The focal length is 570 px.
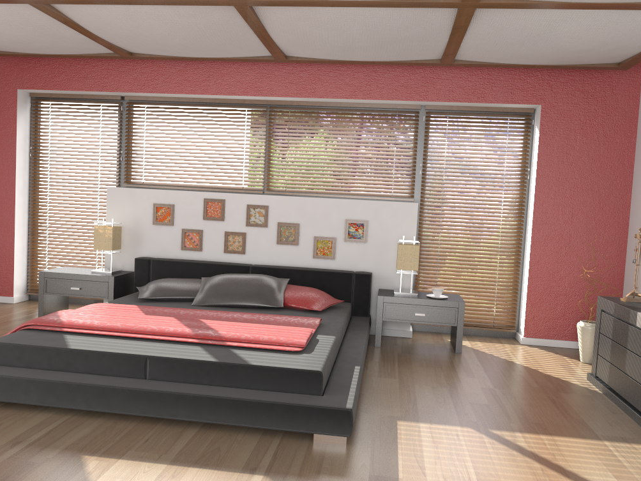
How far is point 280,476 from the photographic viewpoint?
7.74 feet

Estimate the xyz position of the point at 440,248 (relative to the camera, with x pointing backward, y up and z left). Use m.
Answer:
(-5.25, -0.07, -1.11)

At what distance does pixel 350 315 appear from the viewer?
15.5 feet

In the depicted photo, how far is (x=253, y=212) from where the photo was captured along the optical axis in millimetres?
5169

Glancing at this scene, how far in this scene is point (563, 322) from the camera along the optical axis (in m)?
4.99

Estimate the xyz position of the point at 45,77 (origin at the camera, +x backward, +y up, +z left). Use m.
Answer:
(-5.45, 1.57, 2.65)

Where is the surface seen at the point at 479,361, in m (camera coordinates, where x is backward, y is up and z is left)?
(-4.38, -0.93, -1.23)

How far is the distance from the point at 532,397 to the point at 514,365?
0.73 meters

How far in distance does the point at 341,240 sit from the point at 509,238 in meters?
1.54

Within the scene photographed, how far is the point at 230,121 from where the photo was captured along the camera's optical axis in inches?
214

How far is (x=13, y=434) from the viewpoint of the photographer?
2.62 m

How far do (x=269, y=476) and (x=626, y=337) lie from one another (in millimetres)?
2390

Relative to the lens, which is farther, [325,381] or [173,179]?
[173,179]

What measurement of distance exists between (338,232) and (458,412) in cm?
223

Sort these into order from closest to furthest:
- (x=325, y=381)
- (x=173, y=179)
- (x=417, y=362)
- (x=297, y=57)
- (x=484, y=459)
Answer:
(x=484, y=459), (x=325, y=381), (x=417, y=362), (x=297, y=57), (x=173, y=179)

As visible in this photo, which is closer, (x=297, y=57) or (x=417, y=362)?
(x=417, y=362)

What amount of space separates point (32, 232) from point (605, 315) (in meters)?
5.26

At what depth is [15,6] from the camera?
3865 mm

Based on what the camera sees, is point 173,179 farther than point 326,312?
Yes

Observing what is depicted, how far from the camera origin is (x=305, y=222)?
201 inches

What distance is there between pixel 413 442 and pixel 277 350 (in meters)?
0.89

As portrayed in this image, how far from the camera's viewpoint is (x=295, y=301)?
441cm

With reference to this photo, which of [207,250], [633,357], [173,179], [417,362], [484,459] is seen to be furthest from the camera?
[173,179]
